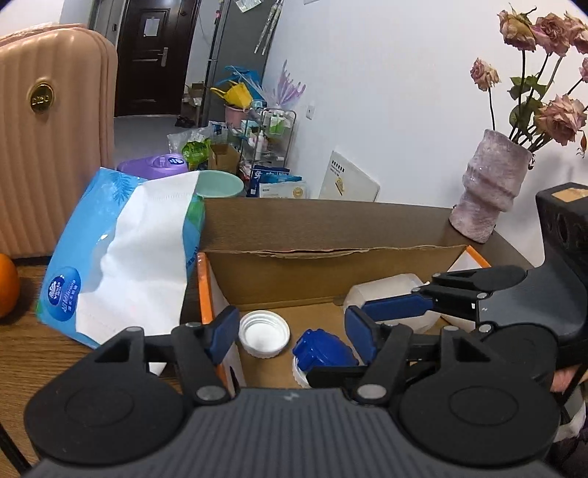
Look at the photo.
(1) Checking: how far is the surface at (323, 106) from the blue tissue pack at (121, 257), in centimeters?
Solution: approx 158.6 cm
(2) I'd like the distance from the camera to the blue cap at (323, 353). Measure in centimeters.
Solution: The depth is 18.7 cm.
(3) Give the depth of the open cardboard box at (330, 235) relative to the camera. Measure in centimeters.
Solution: Somewhere near 38.6 cm.
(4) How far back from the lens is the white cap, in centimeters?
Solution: Estimated at 21.0 cm.
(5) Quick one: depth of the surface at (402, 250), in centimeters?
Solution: Its depth is about 26.3 cm.
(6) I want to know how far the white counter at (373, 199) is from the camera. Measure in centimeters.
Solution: I can't answer that: there isn't a white counter in the photo.
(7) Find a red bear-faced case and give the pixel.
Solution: No red bear-faced case in view, so I can't say.
